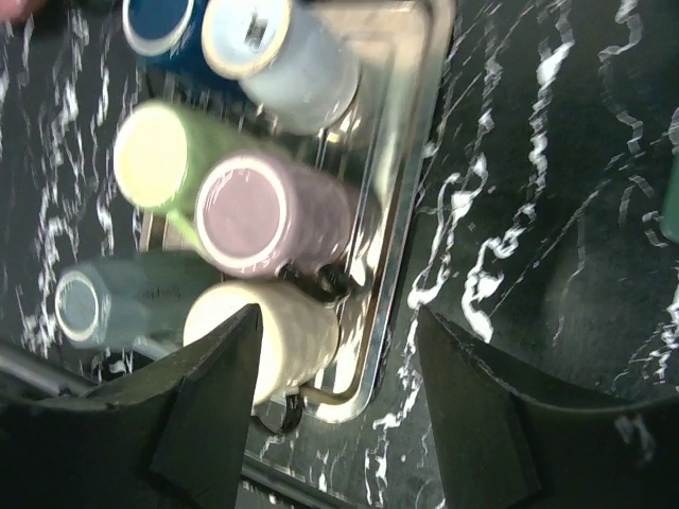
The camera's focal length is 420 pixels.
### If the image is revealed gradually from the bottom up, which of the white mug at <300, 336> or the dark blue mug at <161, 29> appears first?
the white mug

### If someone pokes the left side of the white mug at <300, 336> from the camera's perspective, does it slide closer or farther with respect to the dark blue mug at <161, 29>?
farther

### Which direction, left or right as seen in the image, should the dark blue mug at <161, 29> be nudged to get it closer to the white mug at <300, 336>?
right

